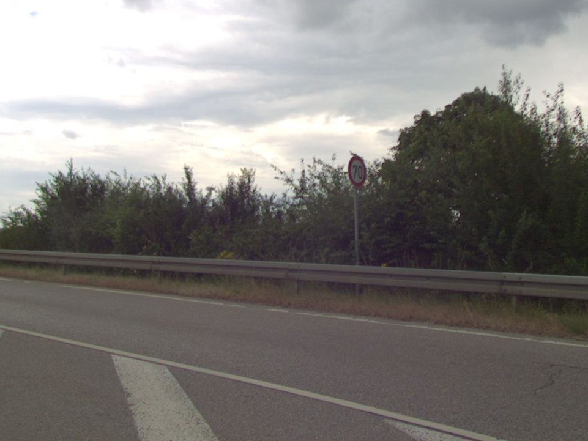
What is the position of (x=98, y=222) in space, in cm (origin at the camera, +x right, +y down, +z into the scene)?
(-585, 8, 1788)

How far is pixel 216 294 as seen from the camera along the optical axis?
12.1 meters

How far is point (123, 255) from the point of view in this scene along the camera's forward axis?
17.3 meters

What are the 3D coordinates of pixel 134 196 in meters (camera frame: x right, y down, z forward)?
(-4.56, -0.67, 17.11)

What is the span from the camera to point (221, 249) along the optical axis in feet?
49.2

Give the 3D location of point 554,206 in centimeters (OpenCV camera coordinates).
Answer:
(458, -24, 1117)

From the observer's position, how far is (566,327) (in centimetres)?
824

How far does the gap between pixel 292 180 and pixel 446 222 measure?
14.6 feet

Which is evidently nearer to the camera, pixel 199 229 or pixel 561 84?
pixel 561 84

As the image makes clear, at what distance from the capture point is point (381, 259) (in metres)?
11.9

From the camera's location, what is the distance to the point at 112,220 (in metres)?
17.2

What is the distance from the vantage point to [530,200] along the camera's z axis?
11.0 metres

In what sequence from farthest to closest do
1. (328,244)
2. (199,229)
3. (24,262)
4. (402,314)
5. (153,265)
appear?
(24,262) > (199,229) > (153,265) > (328,244) > (402,314)

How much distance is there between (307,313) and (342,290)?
260 centimetres

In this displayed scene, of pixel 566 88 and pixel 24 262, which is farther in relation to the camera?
pixel 24 262

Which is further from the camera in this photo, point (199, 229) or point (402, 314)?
point (199, 229)

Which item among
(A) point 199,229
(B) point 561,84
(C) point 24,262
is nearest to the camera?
(B) point 561,84

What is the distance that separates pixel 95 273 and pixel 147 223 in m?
1.88

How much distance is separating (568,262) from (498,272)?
249 centimetres

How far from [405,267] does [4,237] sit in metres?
16.2

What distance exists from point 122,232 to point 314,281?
723 cm

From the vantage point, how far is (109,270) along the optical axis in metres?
17.8

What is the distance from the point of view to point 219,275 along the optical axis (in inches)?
507
